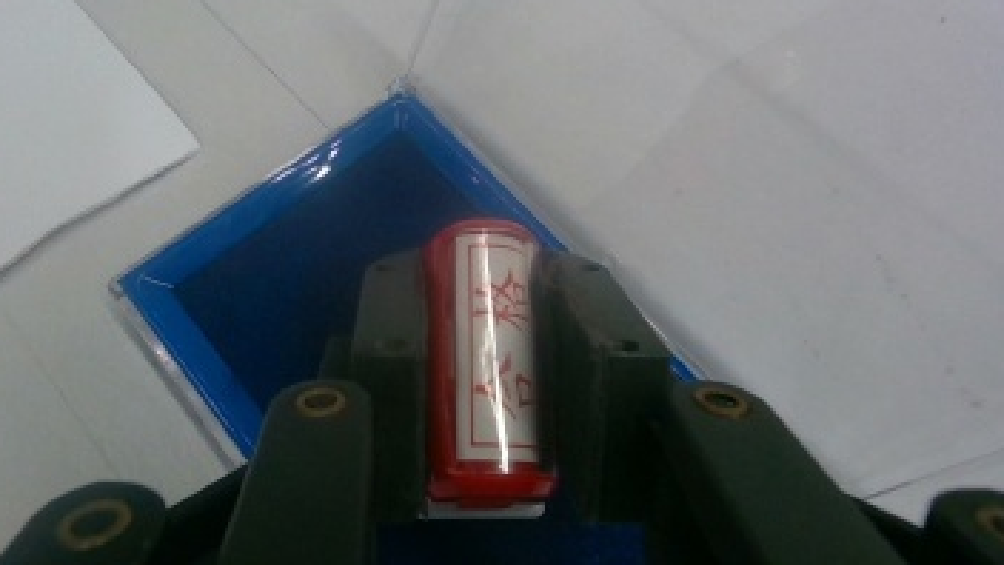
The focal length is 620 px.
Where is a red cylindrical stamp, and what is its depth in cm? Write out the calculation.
Position in the image: (483, 398)
Edges: (488, 220), (492, 506)
Apparent size = √((492 - 488)² + (506 - 220)²) = 286 px
True size ≈ 4.2 cm
Depth = focal length · true size / apparent size = 620 · 4.2 / 286 = 9.1 cm
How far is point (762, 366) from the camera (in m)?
0.15
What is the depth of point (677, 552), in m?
0.07
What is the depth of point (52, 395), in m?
0.14
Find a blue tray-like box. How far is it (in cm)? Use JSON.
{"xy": [241, 298], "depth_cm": 13.6}
